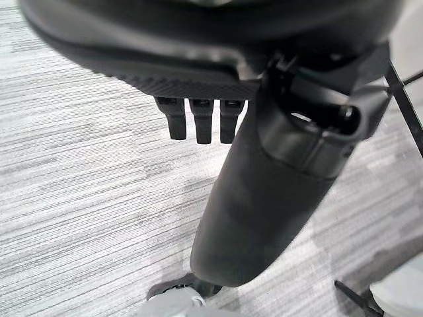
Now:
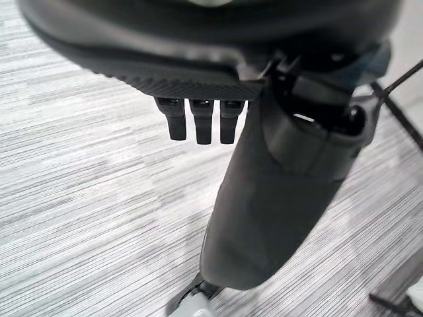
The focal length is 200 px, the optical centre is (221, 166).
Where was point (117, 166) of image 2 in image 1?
[103, 130]
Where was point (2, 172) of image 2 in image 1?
out of view
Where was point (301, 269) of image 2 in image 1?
hidden
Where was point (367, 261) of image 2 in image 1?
[340, 252]
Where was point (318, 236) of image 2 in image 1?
hidden
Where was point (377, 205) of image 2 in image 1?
[363, 200]
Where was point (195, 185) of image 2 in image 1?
[183, 160]
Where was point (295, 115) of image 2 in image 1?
on the gripper
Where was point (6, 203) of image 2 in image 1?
out of view
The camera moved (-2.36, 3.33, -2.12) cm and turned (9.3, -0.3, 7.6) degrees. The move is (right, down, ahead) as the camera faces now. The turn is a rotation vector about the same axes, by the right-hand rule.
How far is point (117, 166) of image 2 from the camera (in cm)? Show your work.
In image 1: (103, 130)
Lens distortion: small
Without the rotation = (103, 130) rotated by (-9.3, 0.3, -7.6) degrees = (104, 178)
Parallax in x = 104 − 117 = -13 px
Pixels from centre = 104 − 221 = -117 px
Depth = (focal length × move right − pixels from centre × move ahead) ÷ parallax = (200 × (-2.36) − (-117) × (-2.12)) ÷ (-13) = (-472 − 248.04) ÷ (-13) = -720.04 ÷ (-13) = 55.4 cm
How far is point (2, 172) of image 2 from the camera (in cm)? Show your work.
In image 1: out of view, so can't triangulate
Estimated depth ≈ 48.4 cm
